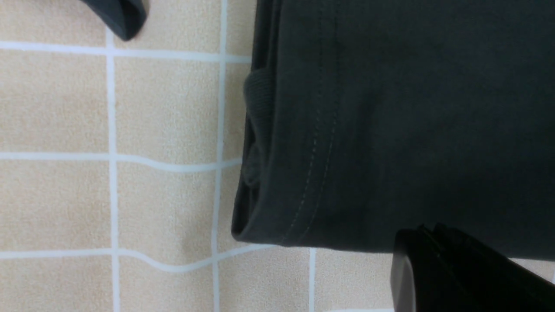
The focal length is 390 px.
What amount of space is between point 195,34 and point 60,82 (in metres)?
0.051

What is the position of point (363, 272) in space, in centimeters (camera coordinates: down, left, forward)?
(5.3, -3.9, 18.4)

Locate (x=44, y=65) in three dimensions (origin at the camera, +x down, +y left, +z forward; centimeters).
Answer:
(-3.3, 8.2, 13.7)

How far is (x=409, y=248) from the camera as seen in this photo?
103 mm

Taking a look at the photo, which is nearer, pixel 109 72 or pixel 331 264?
pixel 109 72

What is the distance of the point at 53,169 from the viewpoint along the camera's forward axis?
146 millimetres

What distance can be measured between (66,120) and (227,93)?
59 millimetres

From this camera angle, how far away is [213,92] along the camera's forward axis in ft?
0.477

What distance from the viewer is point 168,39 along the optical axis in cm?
13.8

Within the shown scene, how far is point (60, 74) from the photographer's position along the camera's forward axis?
0.139 m

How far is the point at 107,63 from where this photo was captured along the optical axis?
0.464ft

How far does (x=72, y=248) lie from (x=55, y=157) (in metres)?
0.036

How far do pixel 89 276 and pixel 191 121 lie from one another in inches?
2.97

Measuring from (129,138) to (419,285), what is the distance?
11.2 cm

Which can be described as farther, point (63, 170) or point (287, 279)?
point (287, 279)

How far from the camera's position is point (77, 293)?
158 millimetres

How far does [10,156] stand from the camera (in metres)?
0.141

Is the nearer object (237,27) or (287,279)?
(237,27)

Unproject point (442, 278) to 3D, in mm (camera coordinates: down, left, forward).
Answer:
(27, -37, 90)

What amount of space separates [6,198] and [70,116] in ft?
0.128

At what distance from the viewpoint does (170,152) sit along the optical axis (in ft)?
0.484
